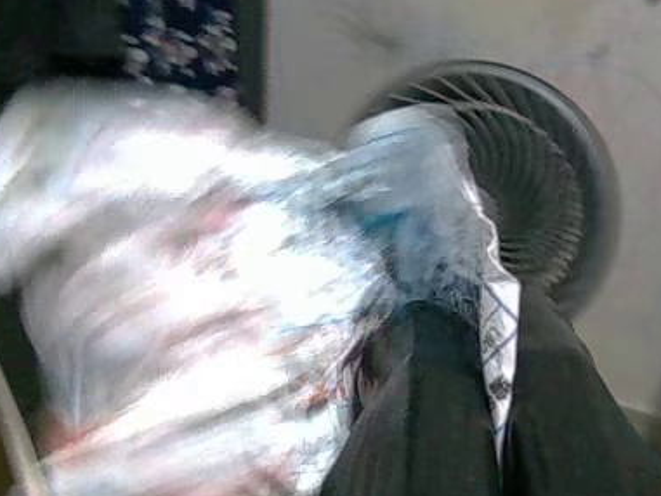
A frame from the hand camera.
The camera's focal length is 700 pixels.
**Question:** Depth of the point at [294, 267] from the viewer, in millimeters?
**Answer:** About 112 millimeters.

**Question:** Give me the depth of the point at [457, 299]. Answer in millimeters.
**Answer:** About 81 millimeters.

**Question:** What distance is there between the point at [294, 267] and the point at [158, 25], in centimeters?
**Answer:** About 94.5 centimeters.

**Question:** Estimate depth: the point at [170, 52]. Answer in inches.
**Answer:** About 43.1 inches.

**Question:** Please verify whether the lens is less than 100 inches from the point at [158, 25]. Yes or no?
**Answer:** Yes.

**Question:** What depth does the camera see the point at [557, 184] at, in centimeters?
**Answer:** About 57.9 centimeters.

